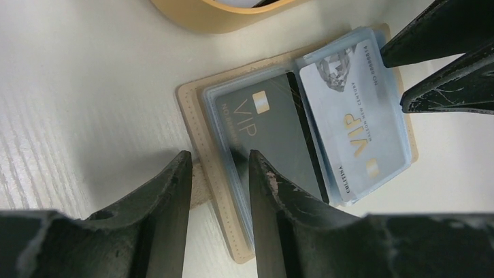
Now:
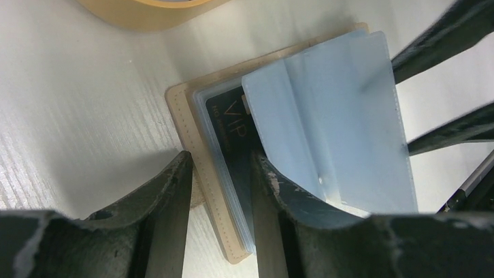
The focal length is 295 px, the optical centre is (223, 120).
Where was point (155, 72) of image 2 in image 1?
[207, 72]
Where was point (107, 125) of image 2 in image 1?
[159, 116]
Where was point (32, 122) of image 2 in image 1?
[95, 106]
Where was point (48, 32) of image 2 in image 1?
[118, 26]
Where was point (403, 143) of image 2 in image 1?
moved
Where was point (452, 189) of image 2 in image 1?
hidden
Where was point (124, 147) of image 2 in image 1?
[172, 139]
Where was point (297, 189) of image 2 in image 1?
on the gripper
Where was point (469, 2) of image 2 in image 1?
moved
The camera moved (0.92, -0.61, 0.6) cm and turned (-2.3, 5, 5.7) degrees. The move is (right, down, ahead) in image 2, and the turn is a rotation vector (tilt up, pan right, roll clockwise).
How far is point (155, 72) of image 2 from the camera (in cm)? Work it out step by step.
In image 1: (207, 72)
Lens distortion: small
Corrected for the turn = (207, 72) rotated by (2.3, -5, -5.7) degrees = (175, 62)
Shift in x = 175 - 155 = 20 px
Pixels from centre = 175 - 223 = -48 px
Depth = (focal length · move right - pixels from centre · move ahead) / shift = (295 · 0.92 - (-48) · 0.6) / 20 = (271.4 - (-28.8)) / 20 = 300.2 / 20 = 15.0 cm
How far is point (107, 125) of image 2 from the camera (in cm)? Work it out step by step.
In image 1: (159, 116)
Lens distortion: small
Corrected for the turn = (159, 116) rotated by (2.3, -5, -5.7) degrees = (131, 112)
Shift in x = 131 - 107 = 24 px
Pixels from centre = 131 - 223 = -92 px
Depth = (focal length · move right - pixels from centre · move ahead) / shift = (295 · 0.92 - (-92) · 0.6) / 24 = (271.4 - (-55.2)) / 24 = 326.6 / 24 = 13.6 cm
